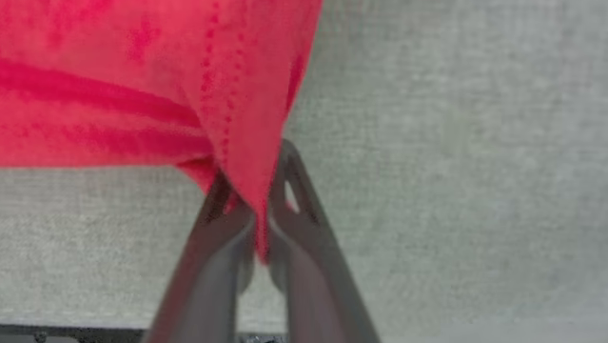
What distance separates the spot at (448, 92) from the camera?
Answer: 0.118 m.
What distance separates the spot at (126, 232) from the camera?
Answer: 0.123 m.
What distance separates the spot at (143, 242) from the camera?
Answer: 0.125 m.
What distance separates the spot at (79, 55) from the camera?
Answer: 0.099 m.
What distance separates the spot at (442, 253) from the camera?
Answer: 0.139 m.
